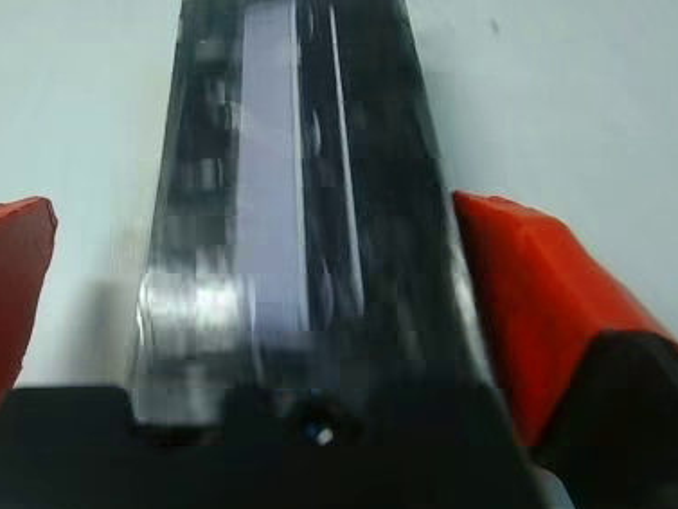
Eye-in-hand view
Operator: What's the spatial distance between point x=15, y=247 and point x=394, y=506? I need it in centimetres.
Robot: 8.6 cm
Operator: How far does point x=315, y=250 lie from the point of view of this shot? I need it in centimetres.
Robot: 10.3 cm
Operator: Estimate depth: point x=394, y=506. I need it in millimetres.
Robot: 50 mm
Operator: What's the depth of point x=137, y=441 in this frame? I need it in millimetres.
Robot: 52 mm
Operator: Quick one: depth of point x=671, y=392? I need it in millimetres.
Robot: 72 mm
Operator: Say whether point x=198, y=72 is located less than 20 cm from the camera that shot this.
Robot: yes
